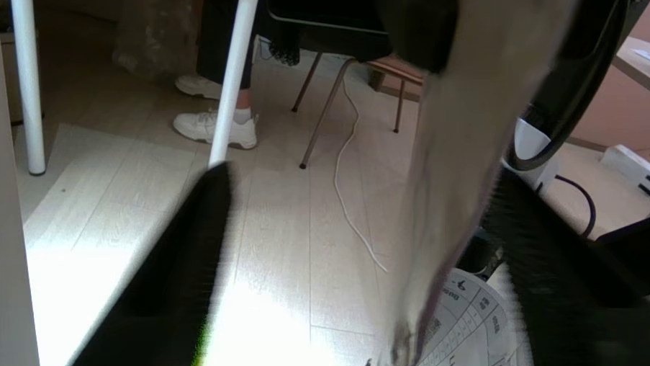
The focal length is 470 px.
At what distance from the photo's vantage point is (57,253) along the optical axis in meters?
1.093

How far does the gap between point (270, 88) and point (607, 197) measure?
165.8 cm

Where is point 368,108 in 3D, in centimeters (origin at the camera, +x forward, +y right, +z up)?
(209.2, 19.1, 33.1)

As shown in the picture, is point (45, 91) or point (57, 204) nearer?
point (57, 204)

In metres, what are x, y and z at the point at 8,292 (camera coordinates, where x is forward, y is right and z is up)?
(0.407, -0.280, -0.096)

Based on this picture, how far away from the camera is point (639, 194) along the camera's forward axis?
7.820 feet

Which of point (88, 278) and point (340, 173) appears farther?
point (340, 173)

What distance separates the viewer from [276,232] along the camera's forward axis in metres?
1.352

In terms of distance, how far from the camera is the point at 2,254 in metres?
0.379

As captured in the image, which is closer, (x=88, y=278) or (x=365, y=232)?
(x=88, y=278)

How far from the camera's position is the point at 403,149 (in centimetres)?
191.5

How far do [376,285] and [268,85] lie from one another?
1.046 metres

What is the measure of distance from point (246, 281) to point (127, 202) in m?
0.404

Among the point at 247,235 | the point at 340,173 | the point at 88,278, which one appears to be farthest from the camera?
the point at 340,173

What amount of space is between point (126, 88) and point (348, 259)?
1000 mm

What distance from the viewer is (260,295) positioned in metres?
1.168

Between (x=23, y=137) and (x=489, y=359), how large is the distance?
1414 mm

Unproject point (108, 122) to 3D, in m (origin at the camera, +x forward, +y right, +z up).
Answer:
(1.501, -0.699, 0.194)

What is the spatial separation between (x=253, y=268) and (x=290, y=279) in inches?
3.97

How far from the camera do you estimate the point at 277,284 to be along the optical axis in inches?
47.59

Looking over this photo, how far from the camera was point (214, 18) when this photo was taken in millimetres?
1331

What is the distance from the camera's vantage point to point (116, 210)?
124.8 cm

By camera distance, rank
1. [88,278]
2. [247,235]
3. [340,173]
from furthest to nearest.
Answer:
[340,173]
[247,235]
[88,278]
